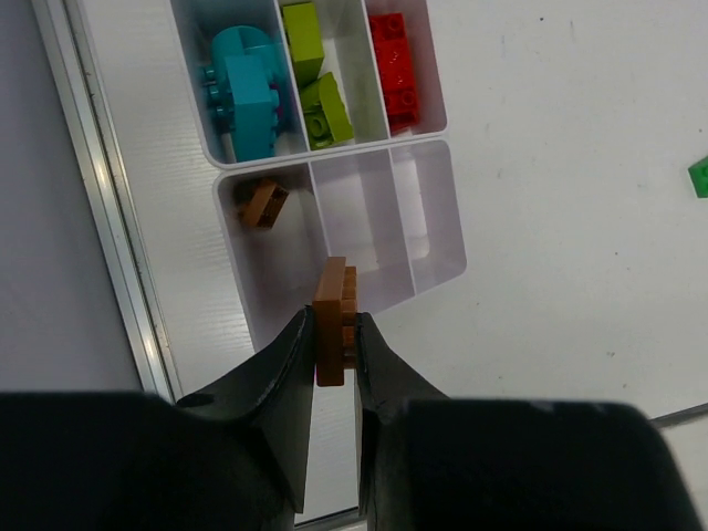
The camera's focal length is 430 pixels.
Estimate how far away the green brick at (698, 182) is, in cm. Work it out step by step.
Physical size ≈ 3.2 cm
Opposite edges: (698, 162), (698, 196)
Size in the image = 196 − 162 = 34 px
Distance = focal length × physical size ÷ size in the image = 430 × 3.2 ÷ 34 = 40.5 cm
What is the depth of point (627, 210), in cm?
39.6
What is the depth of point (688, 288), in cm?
42.3
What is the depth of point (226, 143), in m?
0.286
